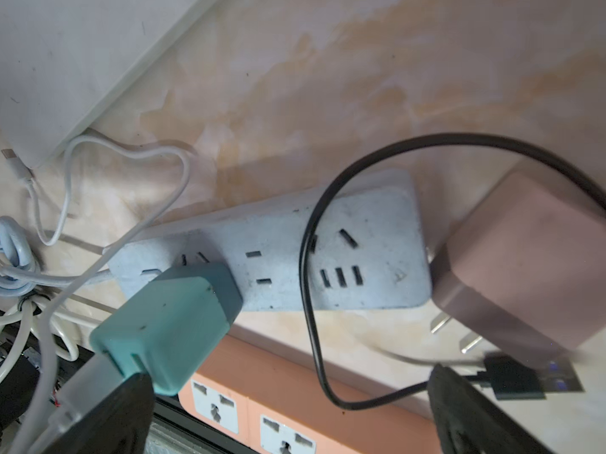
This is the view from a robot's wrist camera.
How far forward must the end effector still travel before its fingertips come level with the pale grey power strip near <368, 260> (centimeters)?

3 cm in the pointing direction.

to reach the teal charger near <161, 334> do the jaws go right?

no

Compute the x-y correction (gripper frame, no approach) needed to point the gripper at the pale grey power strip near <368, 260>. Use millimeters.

Move the gripper 27 mm to the right and 32 mm up.

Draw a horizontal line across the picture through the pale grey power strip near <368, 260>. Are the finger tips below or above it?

The finger tips appear below the pale grey power strip near <368, 260> in the picture.

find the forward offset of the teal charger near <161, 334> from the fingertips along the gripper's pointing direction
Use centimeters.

Close to 1 cm.

